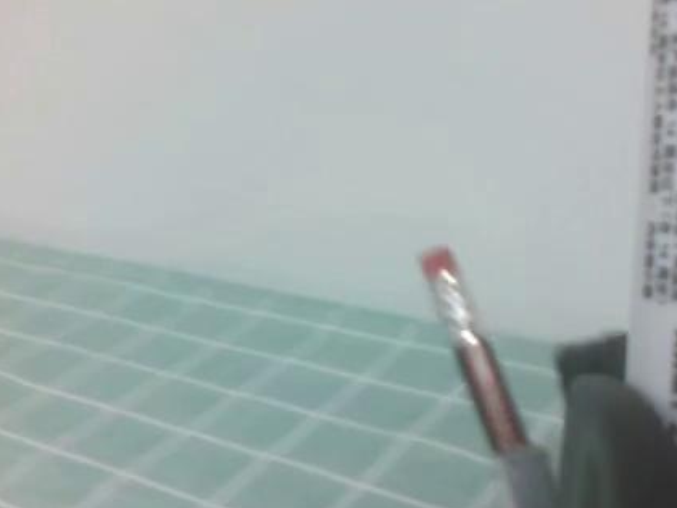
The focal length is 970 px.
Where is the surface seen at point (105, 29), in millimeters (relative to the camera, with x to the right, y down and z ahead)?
(-150, -145, 627)

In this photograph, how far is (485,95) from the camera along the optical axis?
497mm

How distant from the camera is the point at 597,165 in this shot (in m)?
0.48

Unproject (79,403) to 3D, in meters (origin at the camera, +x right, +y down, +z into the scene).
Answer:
(-0.141, 0.082, 0.526)

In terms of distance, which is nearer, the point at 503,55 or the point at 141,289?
the point at 503,55

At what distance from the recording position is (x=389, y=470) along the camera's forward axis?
1.431ft

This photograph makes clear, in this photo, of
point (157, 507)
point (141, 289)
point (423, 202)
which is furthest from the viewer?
point (141, 289)

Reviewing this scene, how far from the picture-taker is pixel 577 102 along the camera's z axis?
472 mm

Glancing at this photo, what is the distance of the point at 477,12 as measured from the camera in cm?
48.1

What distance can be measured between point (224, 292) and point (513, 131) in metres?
0.25

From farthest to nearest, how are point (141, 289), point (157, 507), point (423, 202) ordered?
point (141, 289) → point (423, 202) → point (157, 507)

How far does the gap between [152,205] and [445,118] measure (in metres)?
0.25

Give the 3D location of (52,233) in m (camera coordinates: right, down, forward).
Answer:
(-0.224, -0.016, 0.758)

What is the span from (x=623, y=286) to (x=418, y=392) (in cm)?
11.6

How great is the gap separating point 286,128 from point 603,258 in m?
0.20

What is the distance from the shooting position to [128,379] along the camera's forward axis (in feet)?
1.80

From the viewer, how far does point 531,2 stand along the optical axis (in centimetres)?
46.5

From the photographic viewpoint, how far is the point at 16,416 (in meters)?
0.52

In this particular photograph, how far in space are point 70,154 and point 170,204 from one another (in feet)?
0.30

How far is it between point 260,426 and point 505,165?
0.18 m

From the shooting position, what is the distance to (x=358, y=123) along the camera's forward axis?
1.798 feet

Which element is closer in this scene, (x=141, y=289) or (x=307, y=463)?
(x=307, y=463)
